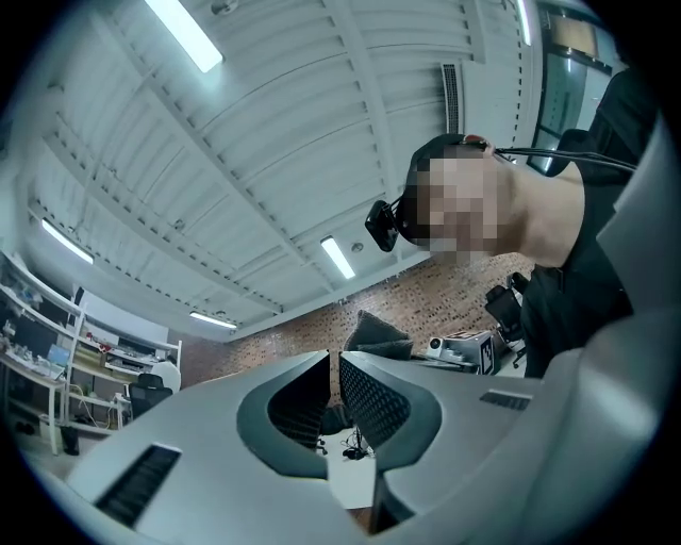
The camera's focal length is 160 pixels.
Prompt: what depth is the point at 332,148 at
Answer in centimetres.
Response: The point at 332,148 sits about 163.8 centimetres away.

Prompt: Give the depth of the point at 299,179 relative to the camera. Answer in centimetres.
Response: Maybe 184.7 centimetres.

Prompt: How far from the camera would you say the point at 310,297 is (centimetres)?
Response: That's 421.1 centimetres.

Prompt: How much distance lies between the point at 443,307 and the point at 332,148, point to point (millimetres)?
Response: 3422 millimetres

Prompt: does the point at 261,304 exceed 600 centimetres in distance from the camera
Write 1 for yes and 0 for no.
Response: 0

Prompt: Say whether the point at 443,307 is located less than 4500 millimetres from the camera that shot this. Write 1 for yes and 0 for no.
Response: 1

